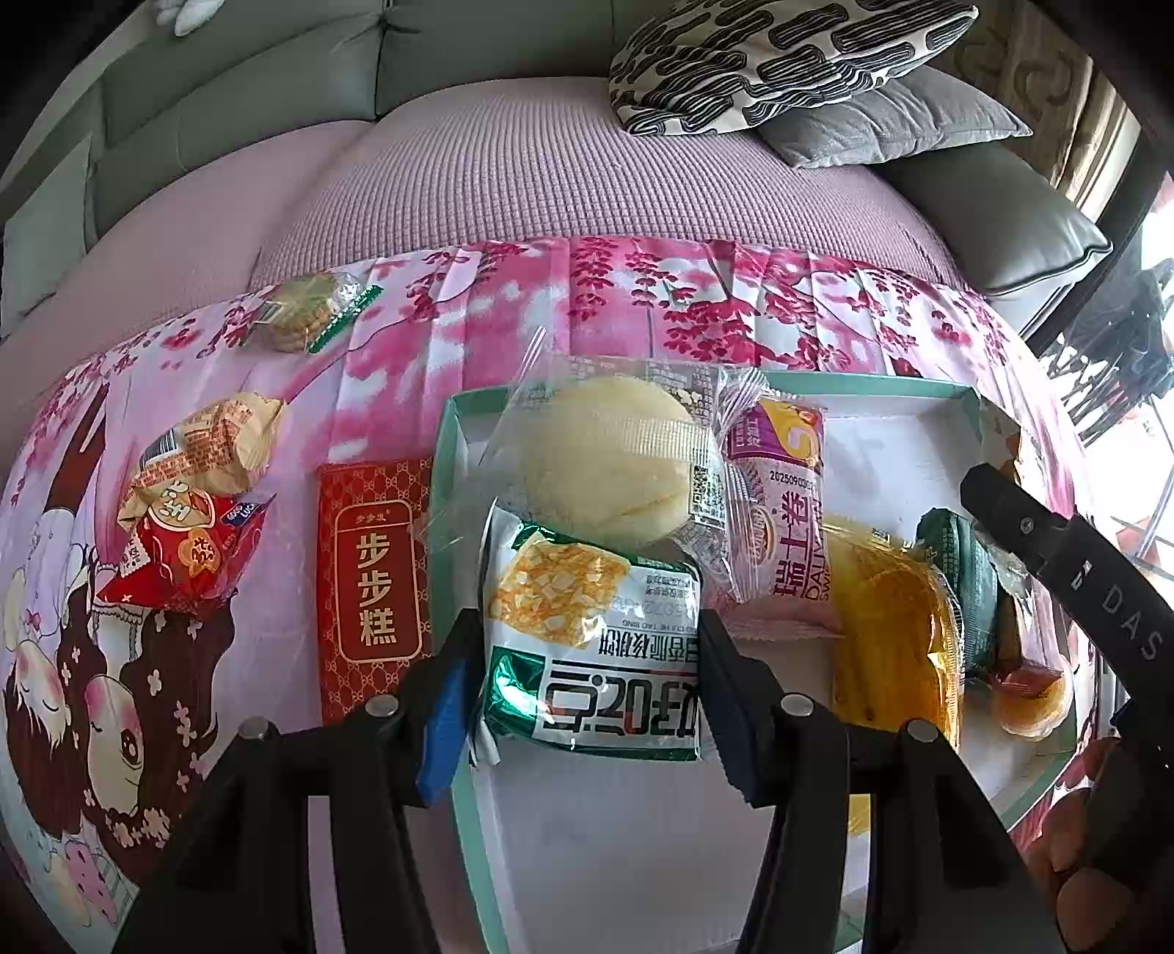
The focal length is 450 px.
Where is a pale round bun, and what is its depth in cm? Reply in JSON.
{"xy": [588, 485], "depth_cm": 12.4}
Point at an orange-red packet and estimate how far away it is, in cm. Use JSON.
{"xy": [373, 571], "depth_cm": 14.9}
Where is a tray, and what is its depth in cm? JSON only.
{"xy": [585, 853], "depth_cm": 11.9}
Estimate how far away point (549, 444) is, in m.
0.126
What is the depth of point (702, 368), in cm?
14.0
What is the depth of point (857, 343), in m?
0.229
